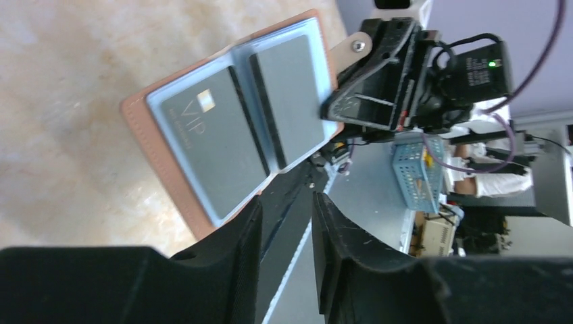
Find the distance between the spot at pixel column 67, row 229 and the camera.
22 centimeters
How far away does the spot at pixel column 42, row 115 sit from the point where this was shot?
21 centimeters
I want to know how far the spot at pixel column 155, row 156 is from the spot at pixel column 173, row 221.
15 centimeters
depth from camera for the spot at pixel column 280, row 175
43 centimeters
Camera distance of the spot at pixel column 19, row 51?
20 centimeters
Distance of the spot at pixel column 173, row 221 from the lens?
29 centimeters
is the spot at pixel column 155, row 156 nearer to camera compared to the spot at pixel column 470, row 223
(yes/no)
yes
